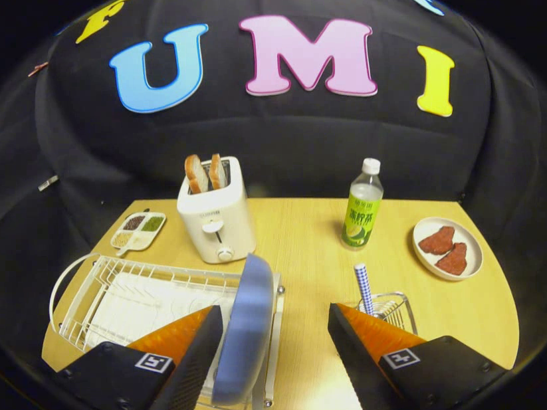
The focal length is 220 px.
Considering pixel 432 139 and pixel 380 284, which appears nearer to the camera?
pixel 380 284

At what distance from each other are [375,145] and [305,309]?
521 mm

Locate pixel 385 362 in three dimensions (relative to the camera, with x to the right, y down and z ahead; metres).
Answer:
(0.046, 0.072, 0.055)

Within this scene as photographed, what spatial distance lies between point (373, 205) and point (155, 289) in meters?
0.450

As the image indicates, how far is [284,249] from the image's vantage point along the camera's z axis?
0.441 metres

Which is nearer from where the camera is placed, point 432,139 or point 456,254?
point 456,254

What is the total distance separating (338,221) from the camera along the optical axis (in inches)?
19.80

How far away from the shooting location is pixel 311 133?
54.3 centimetres

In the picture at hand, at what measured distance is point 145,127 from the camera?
1.714ft

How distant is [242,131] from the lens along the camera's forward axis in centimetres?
54.2

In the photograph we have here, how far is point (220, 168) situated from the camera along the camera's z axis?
41.8cm

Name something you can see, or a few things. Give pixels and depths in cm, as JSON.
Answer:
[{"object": "white dish rack", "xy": [111, 299], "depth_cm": 32.9}]

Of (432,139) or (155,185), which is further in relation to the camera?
(155,185)

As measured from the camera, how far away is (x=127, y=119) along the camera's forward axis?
1.644 feet

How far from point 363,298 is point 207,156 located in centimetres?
55.2

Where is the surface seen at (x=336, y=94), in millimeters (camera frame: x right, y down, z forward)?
(158, -326, 472)

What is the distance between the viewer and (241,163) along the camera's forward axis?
0.602 meters

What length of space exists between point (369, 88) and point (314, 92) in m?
0.150
